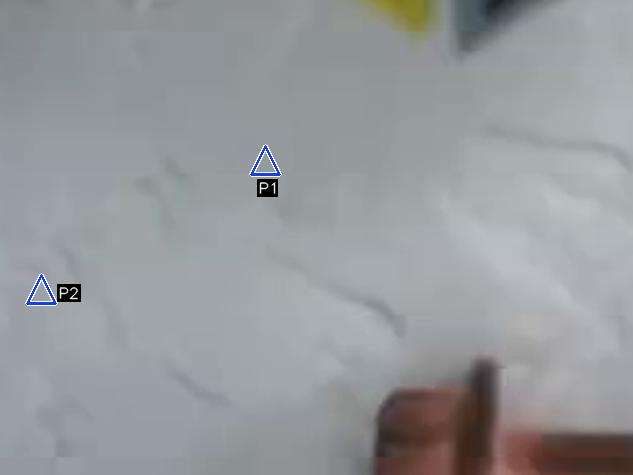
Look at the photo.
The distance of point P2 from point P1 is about 1.6 inches.
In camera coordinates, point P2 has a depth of 6.3 inches.
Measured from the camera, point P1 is 6.2 inches away.
